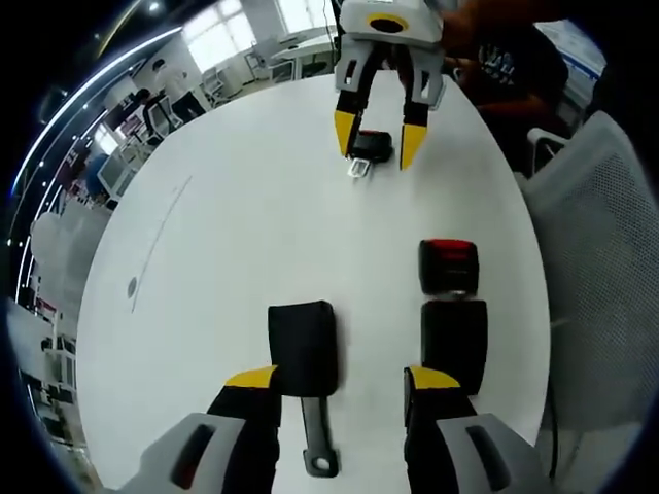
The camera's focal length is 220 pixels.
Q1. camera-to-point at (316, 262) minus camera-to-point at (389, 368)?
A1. 0.050 meters

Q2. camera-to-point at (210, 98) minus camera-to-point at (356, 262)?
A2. 2.223 meters

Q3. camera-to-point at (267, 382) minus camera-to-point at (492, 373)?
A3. -0.050 meters

